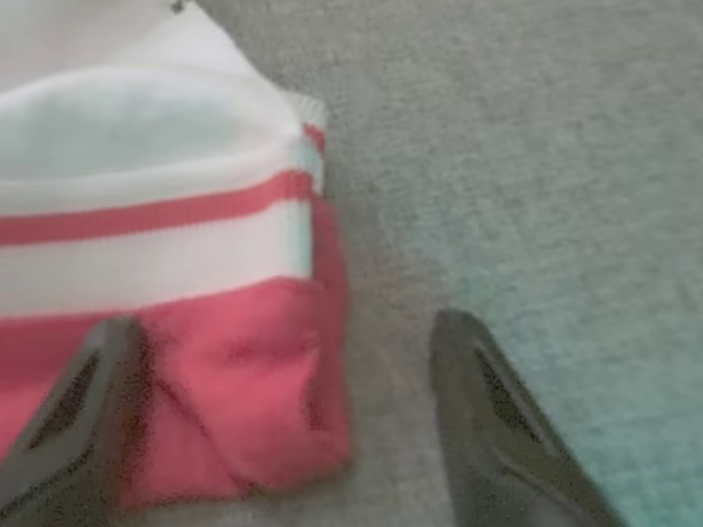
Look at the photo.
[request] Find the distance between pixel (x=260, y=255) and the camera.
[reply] approx. 9.8 cm
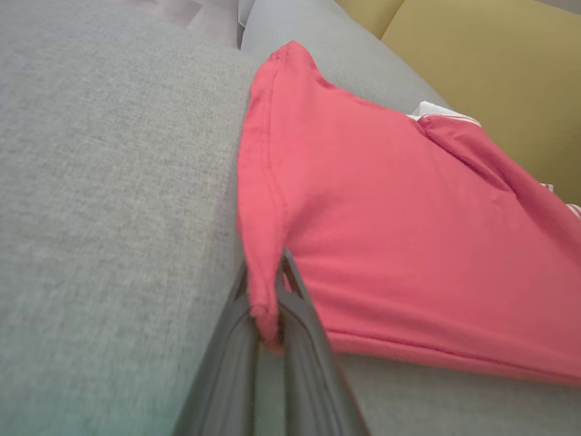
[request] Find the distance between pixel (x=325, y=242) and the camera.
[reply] approx. 13.9 cm
